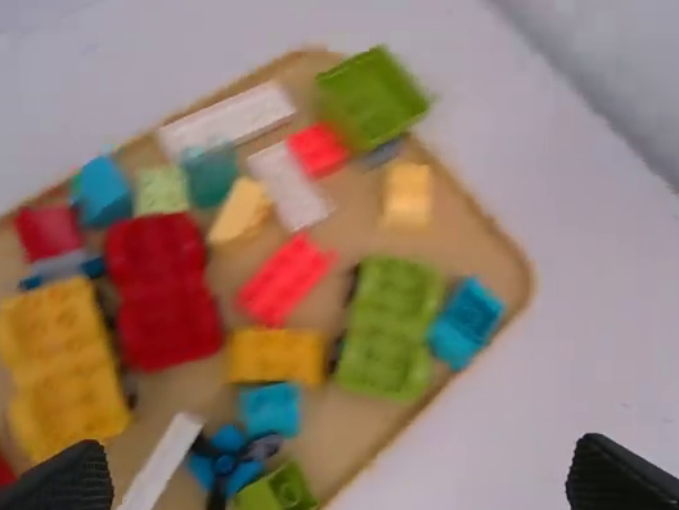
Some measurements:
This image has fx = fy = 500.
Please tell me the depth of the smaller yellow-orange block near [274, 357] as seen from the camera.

31.0 cm

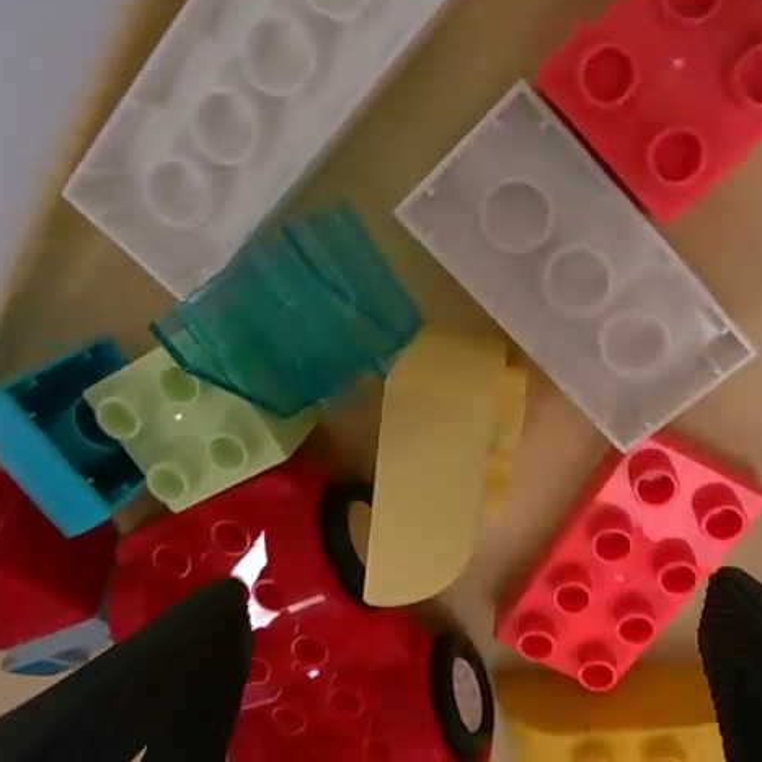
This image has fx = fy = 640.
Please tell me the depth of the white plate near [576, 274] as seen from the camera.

11.7 cm

